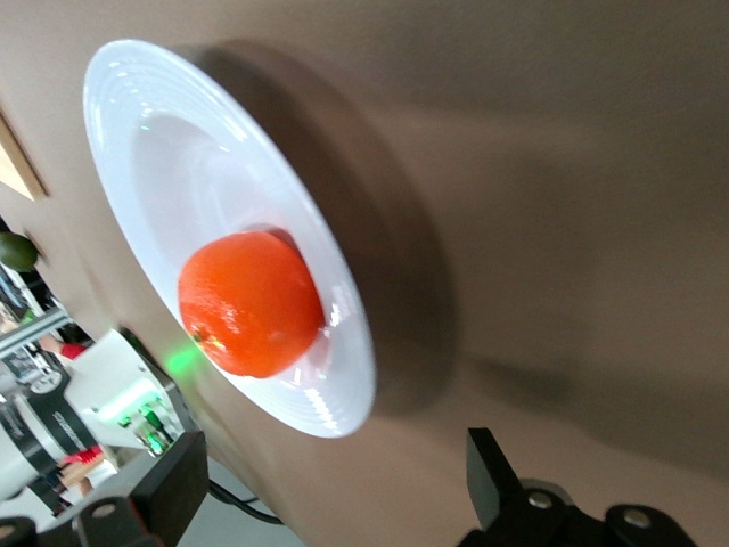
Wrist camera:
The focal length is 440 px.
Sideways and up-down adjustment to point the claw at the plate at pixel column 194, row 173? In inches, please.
3.3 inches to the left and 4.2 inches up.
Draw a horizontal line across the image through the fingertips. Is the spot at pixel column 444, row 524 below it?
Yes.
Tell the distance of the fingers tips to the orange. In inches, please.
2.9 inches.
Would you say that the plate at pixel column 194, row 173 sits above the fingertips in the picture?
Yes.
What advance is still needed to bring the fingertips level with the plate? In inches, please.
3.7 inches.
